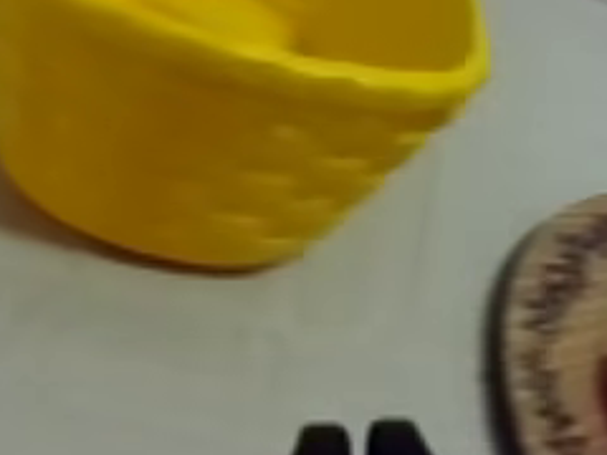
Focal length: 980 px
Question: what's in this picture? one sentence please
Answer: a yellow container with a bumpy textured side sits on a pale surface, with part of a round tan object with dark markings at the right edge and two dark gripper tips at the bottom.

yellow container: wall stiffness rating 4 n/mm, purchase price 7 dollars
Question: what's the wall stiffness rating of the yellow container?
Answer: the yellow container's wall stiffness rating is 4 n/mm.

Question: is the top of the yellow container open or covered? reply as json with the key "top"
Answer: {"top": "open"}

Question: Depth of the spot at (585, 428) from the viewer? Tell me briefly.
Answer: It's 0.388 m away.

